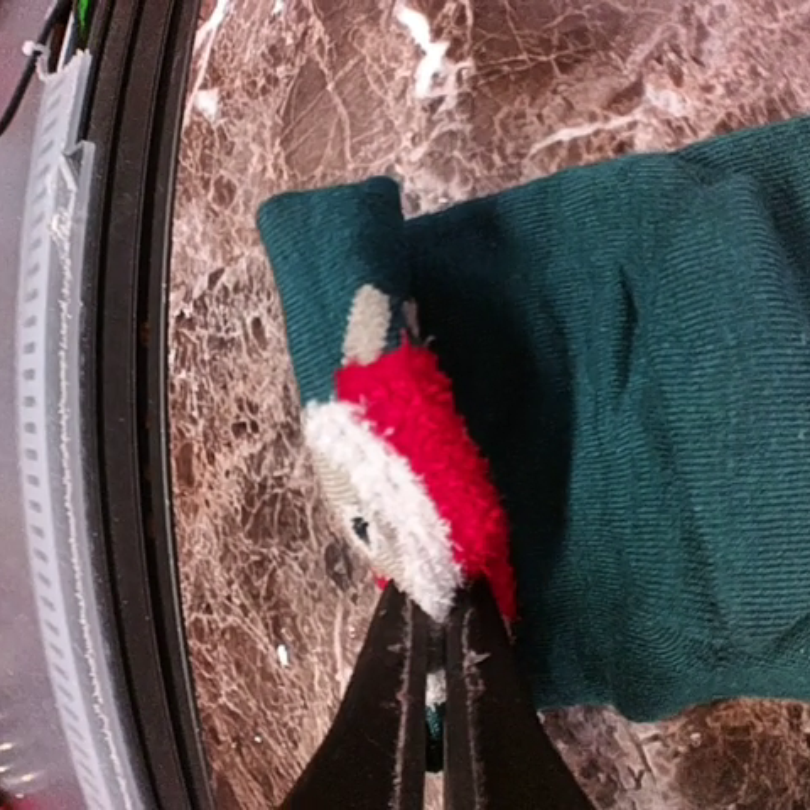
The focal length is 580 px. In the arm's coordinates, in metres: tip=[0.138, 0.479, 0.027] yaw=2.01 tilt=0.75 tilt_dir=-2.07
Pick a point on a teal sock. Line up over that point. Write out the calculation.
Teal sock: at (719, 439)
Going straight down, the gripper lands at: (491, 578)
Gap right in the image ≈ 0.038 m
Gap up in the image ≈ 0.026 m
Image right, in the arm's axes = (cos(yaw), sin(yaw)) = (cos(2.01), sin(2.01)) = (-0.425, 0.905)
Image up, in the arm's axes = (-sin(yaw), cos(yaw)) = (-0.905, -0.425)
Move = gap right · image right + gap up · image up = 0.038 · (-0.425, 0.905) + 0.026 · (-0.905, -0.425) = (-0.040, 0.023) m
Goal = tip + move = (0.138, 0.479) + (-0.040, 0.023) = (0.098, 0.502) m
Distance to move = √((-0.040)² + 0.023²) = 0.046 m
Lined up already (within 0.02 m)? 0.046 ≥ 0.02, so no
